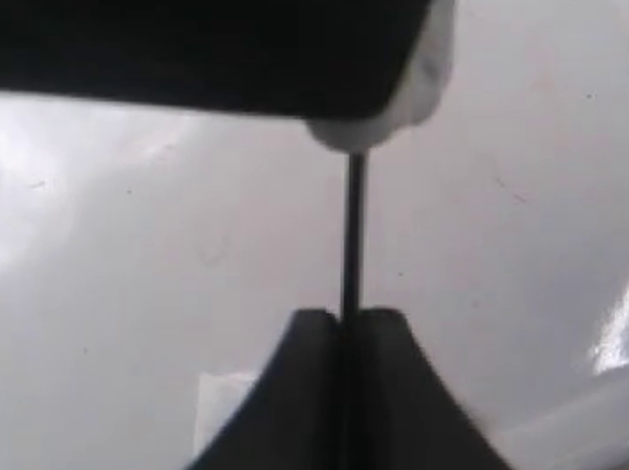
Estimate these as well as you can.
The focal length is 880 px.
Q1. How far from the camera would you say the spot at pixel (x=209, y=234) is?
A1. about 269 mm

Q2. How far from the camera would you say the spot at pixel (x=2, y=433) is?
A2. about 274 mm

Q3. How far from the camera would you say the spot at pixel (x=269, y=371) is?
A3. about 100 mm

Q4. How far from the camera would you say the spot at pixel (x=512, y=134) is?
A4. about 257 mm

Q5. How far from the camera would you say the spot at pixel (x=257, y=390) is?
A5. about 96 mm

Q6. How far from the camera would you say the spot at pixel (x=517, y=139) is?
A6. about 256 mm

Q7. How far away does the spot at pixel (x=300, y=82) sit from the point where this was shot?
A7. about 72 mm

Q8. distance from the spot at pixel (x=517, y=139) to the spot at pixel (x=512, y=134)?
A8. about 2 mm

